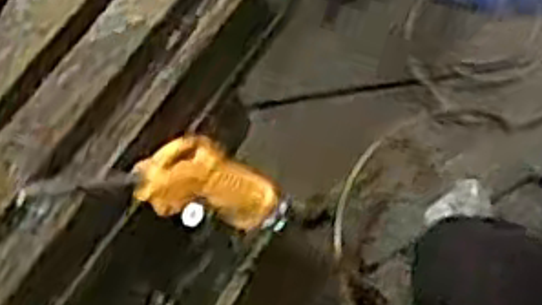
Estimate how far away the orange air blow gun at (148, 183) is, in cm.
56.7
